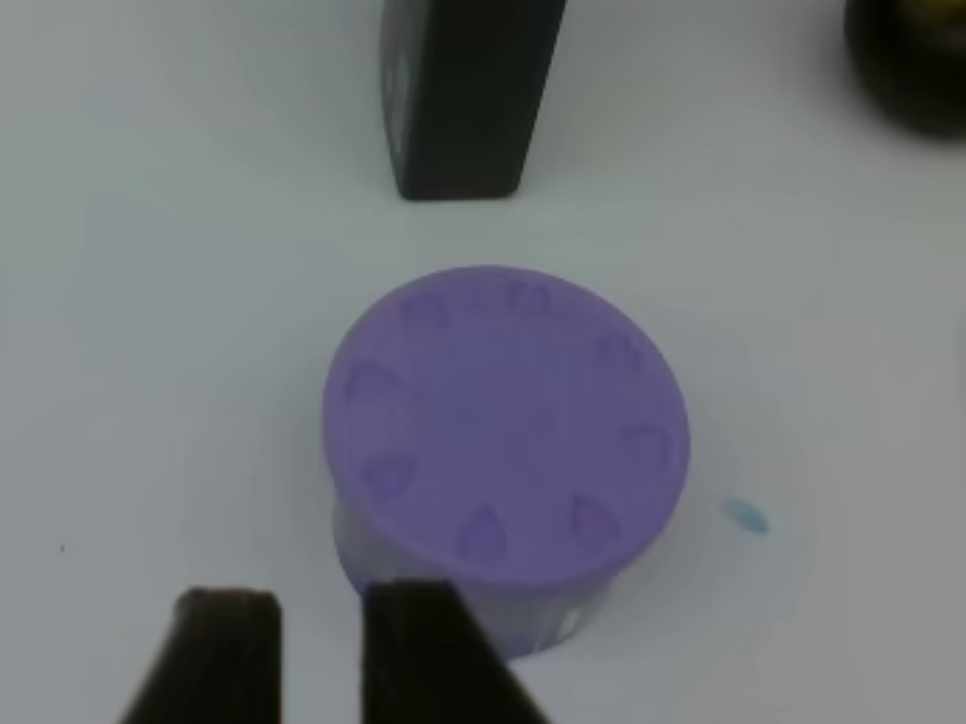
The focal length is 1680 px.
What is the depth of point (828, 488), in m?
0.403
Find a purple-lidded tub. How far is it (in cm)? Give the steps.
Location: (505, 427)
Endpoints: (330, 375), (665, 527)
Size in pixels = sqrt((665 - 330)^2 + (527 - 375)^2) = 368 px
Real size ≈ 7.4 cm
Depth = focal length * real size / size in pixels = 1680 * 7.4 / 368 = 33.8 cm
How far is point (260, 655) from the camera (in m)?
0.108
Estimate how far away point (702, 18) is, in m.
0.493
